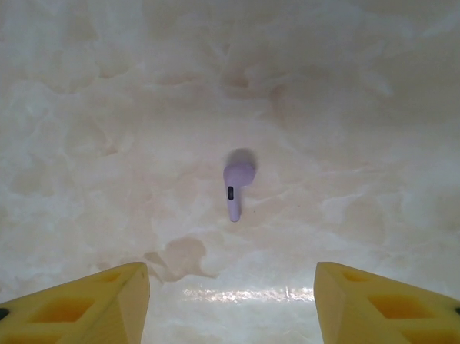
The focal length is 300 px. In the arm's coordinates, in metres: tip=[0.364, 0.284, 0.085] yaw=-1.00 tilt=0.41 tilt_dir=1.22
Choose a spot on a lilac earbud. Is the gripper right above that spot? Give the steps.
Lilac earbud: pixel (235, 183)
Going straight down, the gripper lands at: (265, 211)
Gap right in the image ~ -0.014 m
Gap up in the image ~ 0.017 m
Image right, in the arm's axes = (cos(yaw), sin(yaw)) = (cos(-1.00), sin(-1.00)) = (0.540, -0.841)
Image up, in the arm's axes = (-sin(yaw), cos(yaw)) = (0.841, 0.540)
Move = gap right * image right + gap up * image up = -0.014 * (0.540, -0.841) + 0.017 * (0.841, 0.540) = (0.007, 0.021) m
Goal = tip + move = (0.364, 0.284) + (0.007, 0.021) = (0.371, 0.305) m
Length of the move = sqrt(0.007**2 + 0.021**2) = 0.022 m
Lined up (within 0.02 m)? 0.022 >= 0.02, so no
